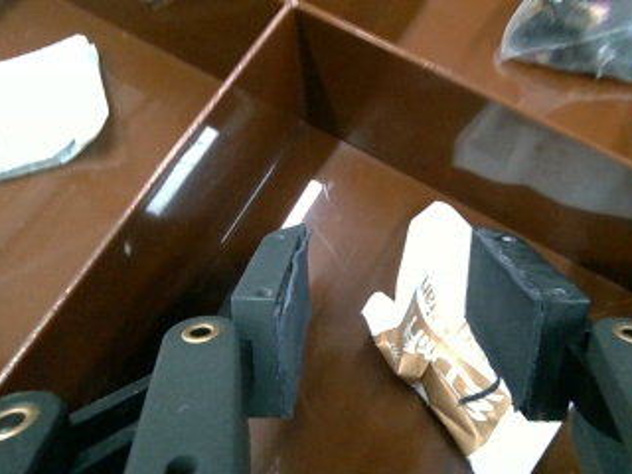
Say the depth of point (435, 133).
Maybe 10.7 cm.
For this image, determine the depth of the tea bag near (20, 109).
It's roughly 13.5 cm from the lens.
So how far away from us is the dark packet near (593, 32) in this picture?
That's 12.7 cm.
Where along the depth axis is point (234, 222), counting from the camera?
Approximately 12.7 cm.
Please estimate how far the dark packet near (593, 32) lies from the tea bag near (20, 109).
About 17.8 cm, straight-line.
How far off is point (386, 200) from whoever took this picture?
Close to 12.9 cm.
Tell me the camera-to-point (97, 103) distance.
13.4 cm.
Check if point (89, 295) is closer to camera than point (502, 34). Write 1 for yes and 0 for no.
1
